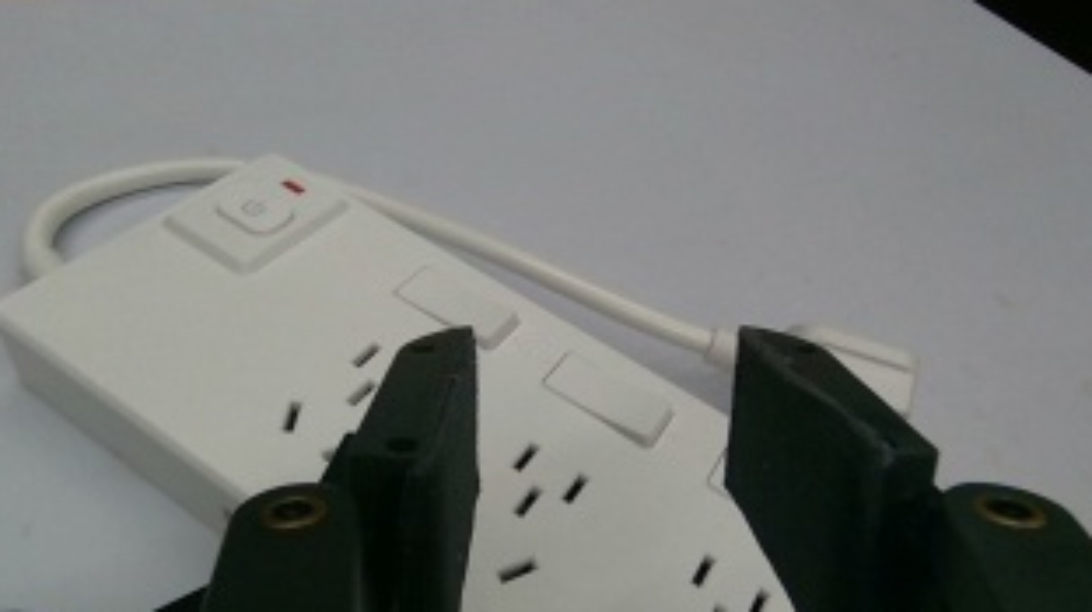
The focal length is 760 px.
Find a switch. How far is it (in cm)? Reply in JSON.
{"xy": [621, 403], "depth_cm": 17.7}
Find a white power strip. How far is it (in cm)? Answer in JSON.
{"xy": [211, 337], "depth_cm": 16.9}
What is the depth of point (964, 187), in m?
0.320
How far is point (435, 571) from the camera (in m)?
0.079
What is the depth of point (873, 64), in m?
0.383
